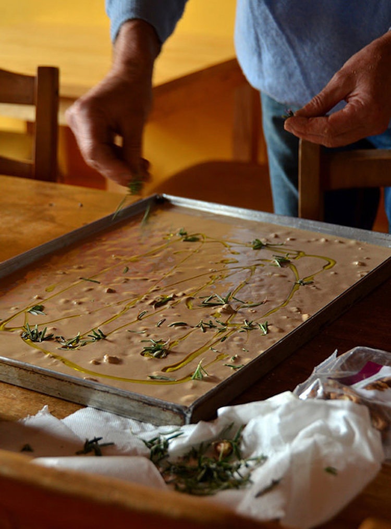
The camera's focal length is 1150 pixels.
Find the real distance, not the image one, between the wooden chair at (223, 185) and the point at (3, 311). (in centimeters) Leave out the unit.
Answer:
105
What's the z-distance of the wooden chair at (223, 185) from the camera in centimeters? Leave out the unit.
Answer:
222
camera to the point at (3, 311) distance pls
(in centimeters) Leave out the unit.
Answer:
122
